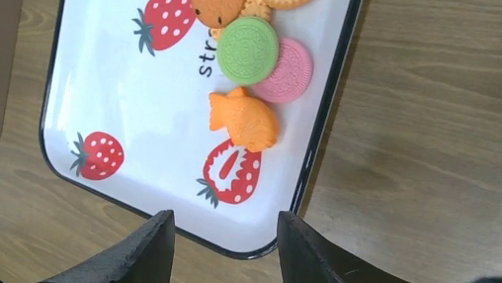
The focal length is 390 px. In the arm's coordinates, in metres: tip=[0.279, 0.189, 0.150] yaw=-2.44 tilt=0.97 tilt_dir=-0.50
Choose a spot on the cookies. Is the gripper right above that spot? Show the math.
Cookies: pixel (248, 48)
Where the gripper would land: (315, 193)
Gap right in the image ≈ -0.037 m
Gap up in the image ≈ 0.098 m
Image right, in the arm's axes = (cos(yaw), sin(yaw)) = (cos(-2.44), sin(-2.44)) = (-0.764, -0.645)
Image up, in the arm's axes = (-sin(yaw), cos(yaw)) = (0.645, -0.764)
Move = gap right * image right + gap up * image up = -0.037 * (-0.764, -0.645) + 0.098 * (0.645, -0.764) = (0.091, -0.051) m
Target = tip + move = (0.279, 0.189) + (0.091, -0.051) = (0.370, 0.138) m
Distance to move = sqrt(0.091^2 + (-0.051)^2) = 0.104 m
Lined up (within 0.02 m)? 0.104 >= 0.02, so no
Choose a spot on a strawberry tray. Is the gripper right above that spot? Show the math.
Strawberry tray: pixel (132, 115)
Where the gripper would land: (315, 193)
Gap right in the image ≈ -0.158 m
Gap up in the image ≈ 0.064 m
Image right, in the arm's axes = (cos(yaw), sin(yaw)) = (cos(-2.44), sin(-2.44)) = (-0.764, -0.645)
Image up, in the arm's axes = (-sin(yaw), cos(yaw)) = (0.645, -0.764)
Move = gap right * image right + gap up * image up = -0.158 * (-0.764, -0.645) + 0.064 * (0.645, -0.764) = (0.162, 0.053) m
Target = tip + move = (0.279, 0.189) + (0.162, 0.053) = (0.441, 0.242) m
Distance to move = sqrt(0.162^2 + 0.053^2) = 0.170 m
Lined up (within 0.02 m)? 0.170 >= 0.02, so no
